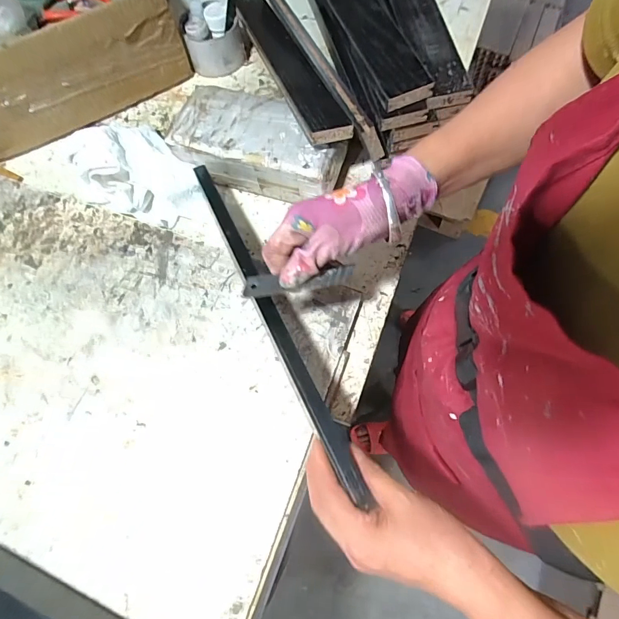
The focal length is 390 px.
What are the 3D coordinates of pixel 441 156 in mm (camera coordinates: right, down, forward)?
(104, -121, 306)

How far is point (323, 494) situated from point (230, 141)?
388 mm

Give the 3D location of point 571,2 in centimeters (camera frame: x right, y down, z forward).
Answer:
(120.9, -141.9, 178.3)

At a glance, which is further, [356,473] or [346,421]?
[346,421]

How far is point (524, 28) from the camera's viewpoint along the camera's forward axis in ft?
4.228

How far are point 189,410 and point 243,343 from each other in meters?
0.087

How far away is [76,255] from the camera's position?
46.9 centimetres

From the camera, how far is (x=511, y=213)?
0.233 metres

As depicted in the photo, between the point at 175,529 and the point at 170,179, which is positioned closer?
the point at 175,529

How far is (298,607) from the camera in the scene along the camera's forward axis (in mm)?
1095

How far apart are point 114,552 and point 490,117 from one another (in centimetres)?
49.6

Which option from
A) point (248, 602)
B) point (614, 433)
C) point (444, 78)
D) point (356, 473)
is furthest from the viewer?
point (444, 78)

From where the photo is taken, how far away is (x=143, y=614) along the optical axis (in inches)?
13.20

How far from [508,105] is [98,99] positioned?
1.753 feet

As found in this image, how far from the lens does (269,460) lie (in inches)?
14.69

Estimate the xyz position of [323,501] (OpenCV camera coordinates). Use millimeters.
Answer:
(11, 141, 284)

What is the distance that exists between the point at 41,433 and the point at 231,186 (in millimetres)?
353

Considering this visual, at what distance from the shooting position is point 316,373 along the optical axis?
0.397 metres

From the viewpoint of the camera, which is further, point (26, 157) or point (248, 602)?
point (26, 157)

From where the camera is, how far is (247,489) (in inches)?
14.48

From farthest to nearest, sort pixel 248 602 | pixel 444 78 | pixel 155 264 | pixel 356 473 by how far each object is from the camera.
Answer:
1. pixel 155 264
2. pixel 444 78
3. pixel 248 602
4. pixel 356 473

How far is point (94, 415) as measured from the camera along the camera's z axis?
1.315ft

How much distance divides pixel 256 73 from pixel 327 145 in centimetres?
24.2
